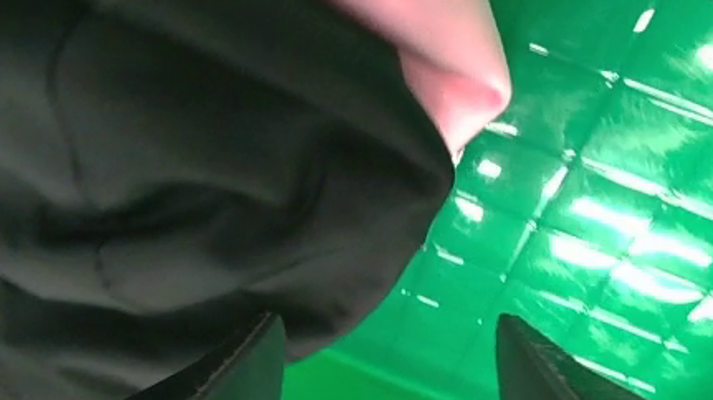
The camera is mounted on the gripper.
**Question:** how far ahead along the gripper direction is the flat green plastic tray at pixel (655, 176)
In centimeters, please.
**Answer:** 3.9 centimeters.

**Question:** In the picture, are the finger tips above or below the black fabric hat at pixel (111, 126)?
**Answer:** The finger tips appear below the black fabric hat at pixel (111, 126) in the picture.

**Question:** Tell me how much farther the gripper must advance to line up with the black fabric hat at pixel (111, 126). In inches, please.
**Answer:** About 0.8 inches.

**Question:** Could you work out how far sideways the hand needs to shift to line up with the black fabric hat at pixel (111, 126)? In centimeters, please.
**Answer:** From here, 5.5 centimeters left.

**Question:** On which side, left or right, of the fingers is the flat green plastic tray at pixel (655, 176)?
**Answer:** I'd say right.

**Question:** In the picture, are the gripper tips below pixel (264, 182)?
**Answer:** Yes.

